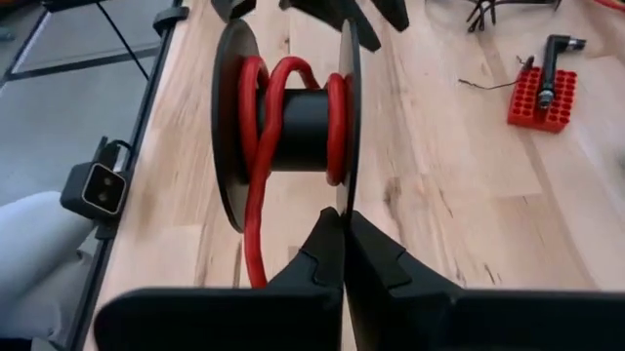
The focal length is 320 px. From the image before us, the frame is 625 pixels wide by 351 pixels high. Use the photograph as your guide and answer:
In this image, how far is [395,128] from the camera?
320mm

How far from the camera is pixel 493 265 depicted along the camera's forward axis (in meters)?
0.243

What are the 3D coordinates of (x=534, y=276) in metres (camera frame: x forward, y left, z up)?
(0.233, -0.167, -0.078)

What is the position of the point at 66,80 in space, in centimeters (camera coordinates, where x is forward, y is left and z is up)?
(183.6, 143.2, 54.0)

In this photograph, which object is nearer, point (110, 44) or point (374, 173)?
point (374, 173)

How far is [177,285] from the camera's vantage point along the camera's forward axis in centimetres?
28.7

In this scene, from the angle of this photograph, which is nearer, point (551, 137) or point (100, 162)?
point (551, 137)

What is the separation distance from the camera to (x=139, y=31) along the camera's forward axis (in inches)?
77.69

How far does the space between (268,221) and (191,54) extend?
0.291 meters

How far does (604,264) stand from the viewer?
0.749ft

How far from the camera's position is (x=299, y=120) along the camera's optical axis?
100mm

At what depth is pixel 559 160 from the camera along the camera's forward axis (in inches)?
10.67

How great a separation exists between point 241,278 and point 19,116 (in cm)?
220.1

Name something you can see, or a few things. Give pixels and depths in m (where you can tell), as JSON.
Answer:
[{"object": "black spool", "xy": [292, 127], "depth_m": 0.100}, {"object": "red cord", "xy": [256, 195]}]

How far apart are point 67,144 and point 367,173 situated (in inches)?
70.77

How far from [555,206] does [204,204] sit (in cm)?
31.4

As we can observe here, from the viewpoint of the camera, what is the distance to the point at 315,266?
0.218 feet

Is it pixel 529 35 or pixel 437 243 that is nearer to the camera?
pixel 437 243
